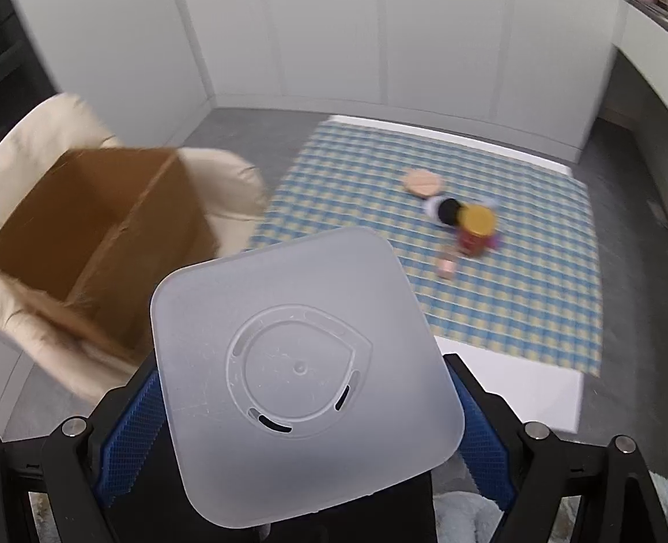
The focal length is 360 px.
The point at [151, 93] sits 124.5cm from the camera.
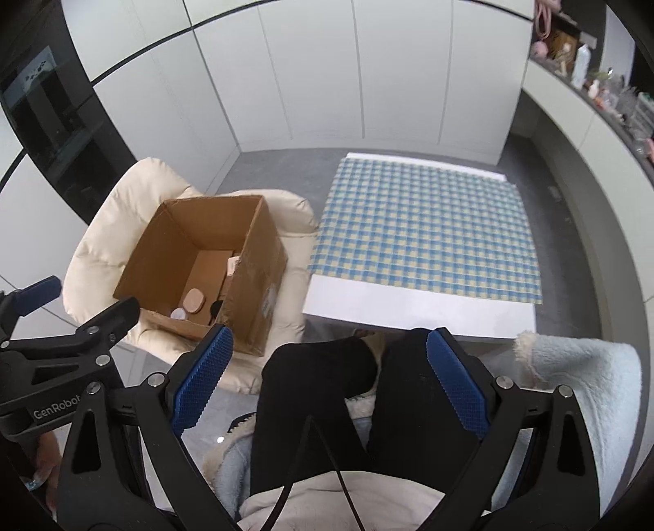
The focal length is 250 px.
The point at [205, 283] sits 63.3cm from the camera.
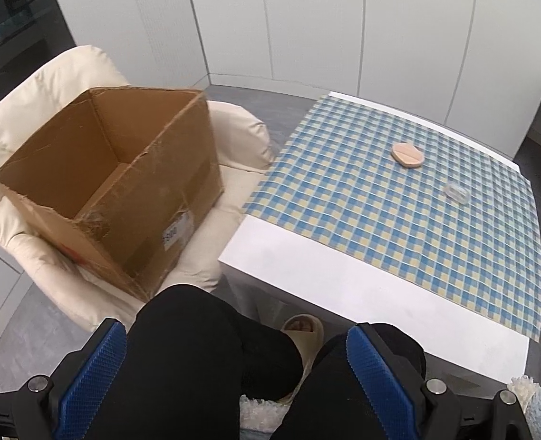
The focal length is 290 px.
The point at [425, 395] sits 6.6cm from the camera.
